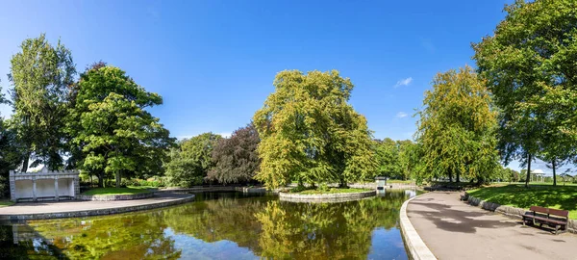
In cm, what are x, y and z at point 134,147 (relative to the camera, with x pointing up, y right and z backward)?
(-183, -1589, -3061)

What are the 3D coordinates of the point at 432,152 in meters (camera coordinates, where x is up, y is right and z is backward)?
(-2.36, 15.03, -31.08)

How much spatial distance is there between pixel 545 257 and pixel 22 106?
40491mm

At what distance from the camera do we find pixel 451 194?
27.5 m

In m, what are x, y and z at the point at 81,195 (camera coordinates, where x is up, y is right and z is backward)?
(-6.22, -19.86, -28.50)

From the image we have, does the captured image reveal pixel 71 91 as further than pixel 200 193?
No

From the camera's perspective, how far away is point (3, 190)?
2744 centimetres

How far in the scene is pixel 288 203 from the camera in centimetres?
2625

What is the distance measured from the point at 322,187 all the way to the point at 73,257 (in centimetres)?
2293

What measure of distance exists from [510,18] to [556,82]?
5100mm

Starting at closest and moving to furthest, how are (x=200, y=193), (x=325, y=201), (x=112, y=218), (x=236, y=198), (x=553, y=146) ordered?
(x=553, y=146) < (x=112, y=218) < (x=325, y=201) < (x=236, y=198) < (x=200, y=193)

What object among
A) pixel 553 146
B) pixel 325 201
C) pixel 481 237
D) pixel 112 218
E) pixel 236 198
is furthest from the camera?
pixel 236 198

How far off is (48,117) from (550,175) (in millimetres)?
69389

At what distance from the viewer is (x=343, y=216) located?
18047 mm

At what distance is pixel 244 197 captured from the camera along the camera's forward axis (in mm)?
33000

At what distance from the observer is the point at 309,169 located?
99.6ft

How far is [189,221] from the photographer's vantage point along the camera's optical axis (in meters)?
17.3

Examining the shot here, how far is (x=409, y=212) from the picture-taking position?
1562cm

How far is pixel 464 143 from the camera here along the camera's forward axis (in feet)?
96.4

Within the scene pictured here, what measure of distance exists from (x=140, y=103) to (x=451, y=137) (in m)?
33.5

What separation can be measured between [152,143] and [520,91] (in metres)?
31.3

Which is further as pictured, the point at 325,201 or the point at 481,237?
the point at 325,201

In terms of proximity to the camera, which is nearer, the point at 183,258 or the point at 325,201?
the point at 183,258
